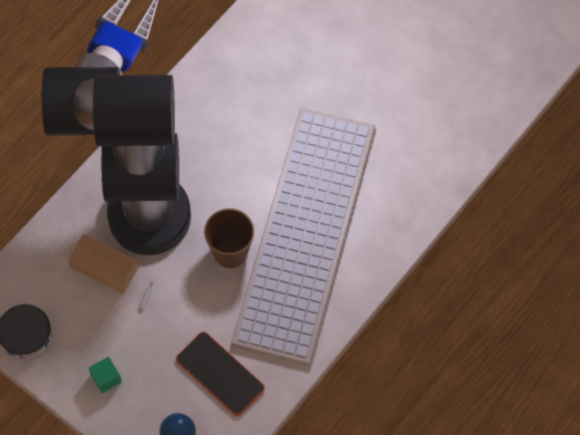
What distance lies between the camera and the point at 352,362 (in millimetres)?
3533

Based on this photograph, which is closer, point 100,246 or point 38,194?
point 100,246

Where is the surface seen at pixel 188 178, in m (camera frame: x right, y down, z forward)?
(-0.168, -0.064, 2.822)

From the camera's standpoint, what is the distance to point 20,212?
3.659 metres

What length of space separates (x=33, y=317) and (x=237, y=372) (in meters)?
0.333

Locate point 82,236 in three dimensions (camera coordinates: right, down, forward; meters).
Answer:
(-0.333, 0.030, 2.737)

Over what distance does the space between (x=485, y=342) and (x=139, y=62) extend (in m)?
0.993

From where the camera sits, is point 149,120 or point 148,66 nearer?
point 149,120

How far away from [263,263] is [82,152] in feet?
3.522

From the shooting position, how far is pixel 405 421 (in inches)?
137.16

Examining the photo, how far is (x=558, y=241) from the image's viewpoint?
3.642 meters

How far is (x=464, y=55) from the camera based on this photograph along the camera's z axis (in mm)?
2916

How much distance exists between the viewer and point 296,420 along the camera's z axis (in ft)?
11.430

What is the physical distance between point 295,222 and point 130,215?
10.73 inches

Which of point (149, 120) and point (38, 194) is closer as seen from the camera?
point (149, 120)

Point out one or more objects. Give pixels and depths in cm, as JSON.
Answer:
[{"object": "phone", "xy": [220, 373], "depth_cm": 268.3}, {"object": "cup", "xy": [229, 236], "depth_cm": 277.7}]

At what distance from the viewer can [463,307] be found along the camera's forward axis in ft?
11.750

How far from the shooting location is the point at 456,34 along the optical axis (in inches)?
115.42
